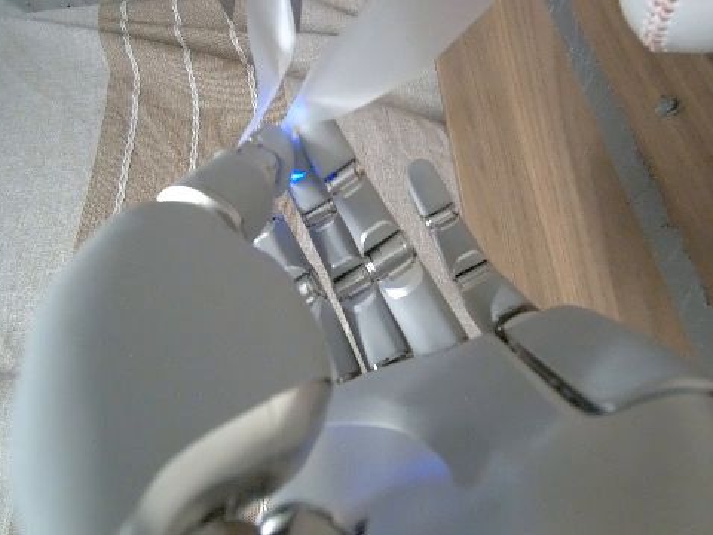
### The spot at (400, 341) vs the spot at (140, 49), which is nearer the lens?
spot at (400, 341)

### Farther one, the spot at (367, 158) or the spot at (58, 55)?
spot at (58, 55)

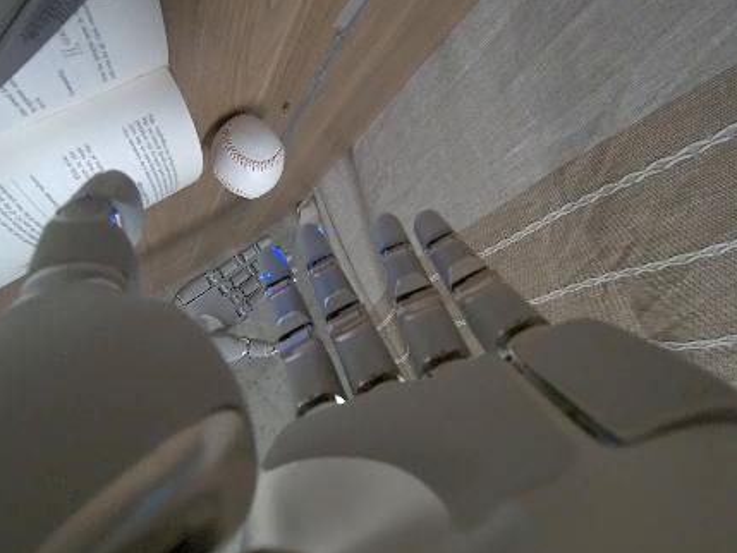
### The ball at (249, 153) vs the spot at (488, 115), which is nearer the lens?
ball at (249, 153)

### Farther one, the spot at (466, 21) or the spot at (619, 85)?
spot at (466, 21)

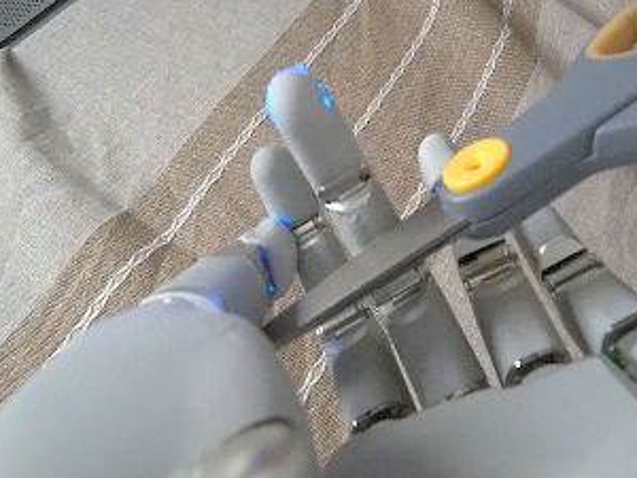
### The spot at (347, 183) vs the spot at (255, 209), which is nearer the lens?
spot at (347, 183)

### Farther one, the spot at (538, 58) or the spot at (476, 202)?
spot at (538, 58)

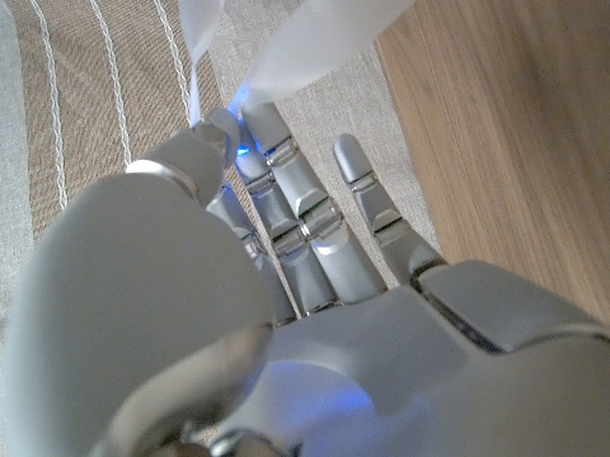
### Farther one, the spot at (168, 298) or the curtain at (38, 127)?
curtain at (38, 127)

